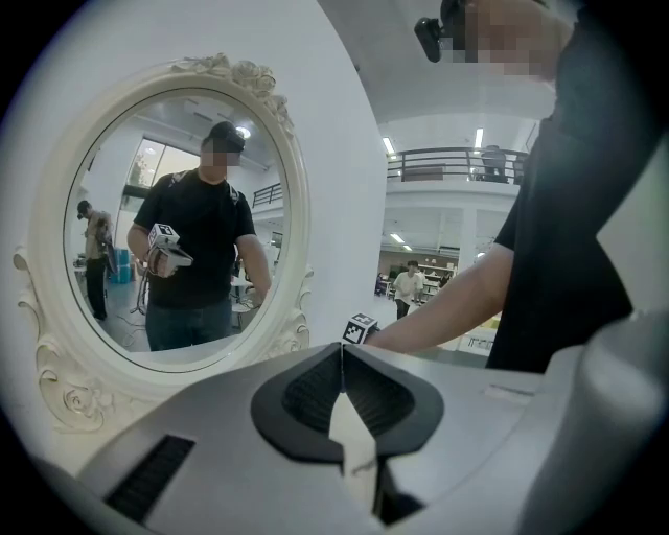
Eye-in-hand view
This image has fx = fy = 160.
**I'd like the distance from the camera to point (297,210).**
approximately 0.391 m

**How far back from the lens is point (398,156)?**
approximately 2.801 m

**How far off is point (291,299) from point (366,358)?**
approximately 0.357 m

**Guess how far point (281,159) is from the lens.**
approximately 0.338 m

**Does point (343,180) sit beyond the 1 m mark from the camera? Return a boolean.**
false

